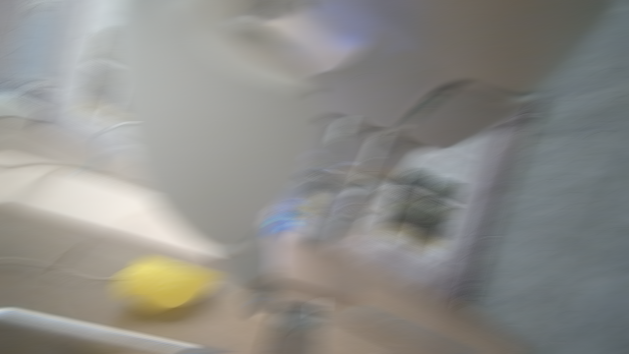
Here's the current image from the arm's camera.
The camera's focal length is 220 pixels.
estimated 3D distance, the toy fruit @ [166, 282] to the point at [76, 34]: 766 mm
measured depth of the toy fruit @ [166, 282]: 187 mm
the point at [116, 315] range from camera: 178 mm
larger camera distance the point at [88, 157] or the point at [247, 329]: The point at [88, 157]
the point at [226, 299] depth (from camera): 248 mm
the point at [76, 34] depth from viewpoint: 583 mm
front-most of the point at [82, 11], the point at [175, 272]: The point at [175, 272]
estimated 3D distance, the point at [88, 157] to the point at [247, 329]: 569 mm
